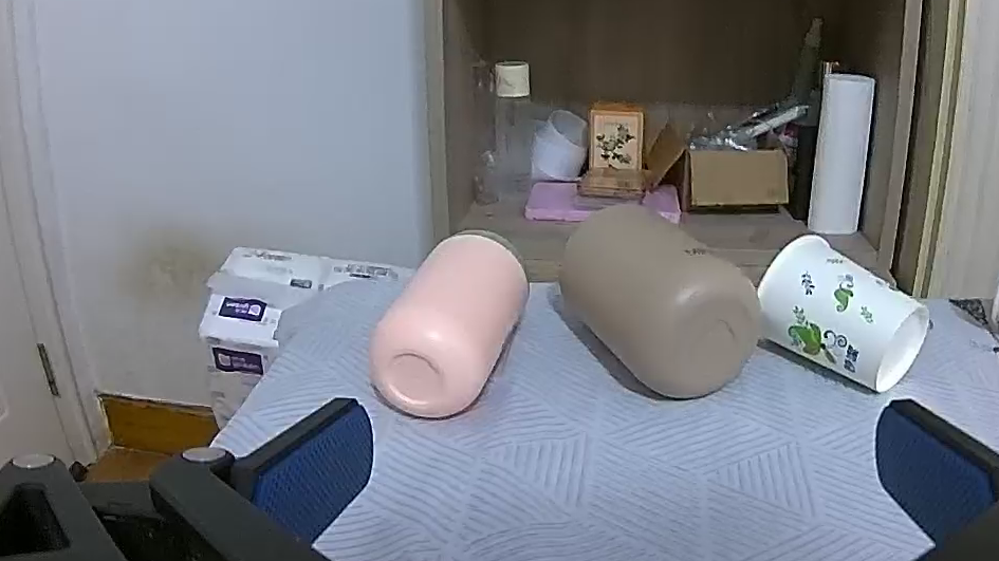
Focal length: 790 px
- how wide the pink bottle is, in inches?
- 2 in.
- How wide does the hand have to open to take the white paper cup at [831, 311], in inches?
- 2 in.
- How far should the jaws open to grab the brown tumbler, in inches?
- 3 in.
